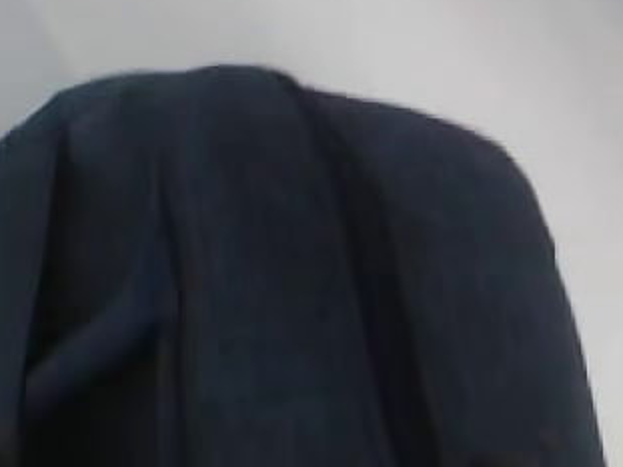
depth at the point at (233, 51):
41 centimeters
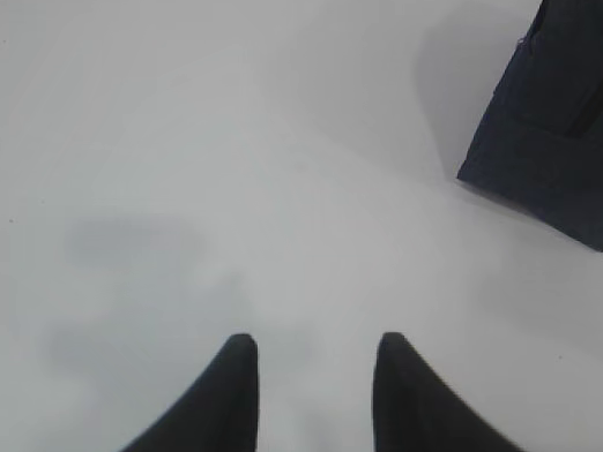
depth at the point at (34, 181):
48 centimeters
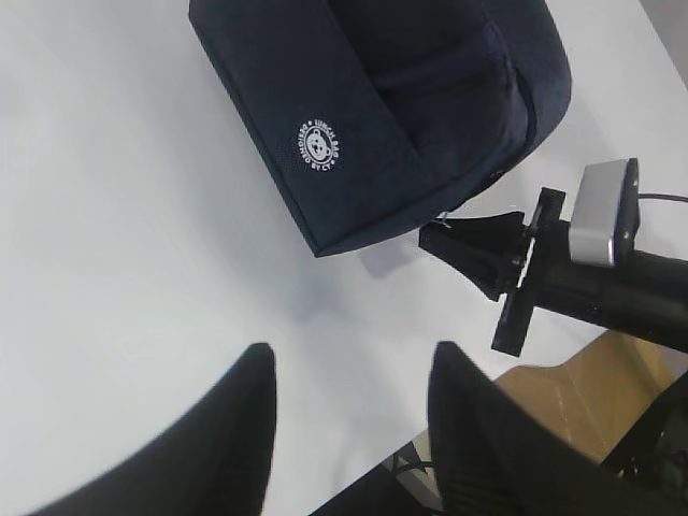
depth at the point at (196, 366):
37 centimeters
